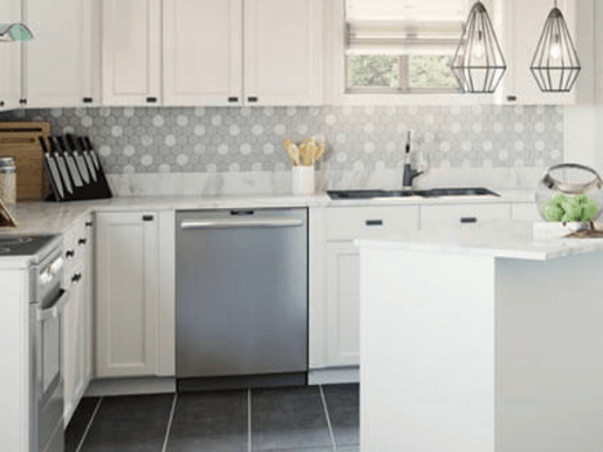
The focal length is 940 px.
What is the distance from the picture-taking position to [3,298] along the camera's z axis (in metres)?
3.17

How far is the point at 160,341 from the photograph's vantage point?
4941mm

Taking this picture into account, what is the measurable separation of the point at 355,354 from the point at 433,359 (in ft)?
5.14

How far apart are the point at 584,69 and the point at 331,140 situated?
1.59 metres

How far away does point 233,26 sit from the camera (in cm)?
519

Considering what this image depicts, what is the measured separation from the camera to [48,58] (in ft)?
16.4

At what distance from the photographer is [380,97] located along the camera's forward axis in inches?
222

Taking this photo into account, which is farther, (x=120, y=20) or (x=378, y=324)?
(x=120, y=20)

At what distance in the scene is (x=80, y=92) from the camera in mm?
5061

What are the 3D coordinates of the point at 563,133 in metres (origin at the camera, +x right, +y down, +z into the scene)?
(1.61, -0.57, 5.85)

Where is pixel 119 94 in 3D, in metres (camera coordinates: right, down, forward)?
(-0.99, -0.71, 5.12)

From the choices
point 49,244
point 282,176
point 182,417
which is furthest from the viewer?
point 282,176

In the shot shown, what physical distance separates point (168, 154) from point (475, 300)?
2.56 meters

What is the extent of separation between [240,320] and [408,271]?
1.55 metres

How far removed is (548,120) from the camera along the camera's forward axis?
585 centimetres

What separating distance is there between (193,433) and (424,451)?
121 centimetres

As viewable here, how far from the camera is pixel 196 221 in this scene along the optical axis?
4.91 m

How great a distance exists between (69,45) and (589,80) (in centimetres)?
308

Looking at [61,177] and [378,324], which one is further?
[61,177]

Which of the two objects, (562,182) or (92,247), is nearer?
(562,182)

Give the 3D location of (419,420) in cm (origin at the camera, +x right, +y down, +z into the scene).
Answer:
(45, 75, 367)

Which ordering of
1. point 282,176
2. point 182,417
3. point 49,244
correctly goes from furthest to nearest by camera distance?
point 282,176
point 182,417
point 49,244

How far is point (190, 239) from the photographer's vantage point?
16.1 ft
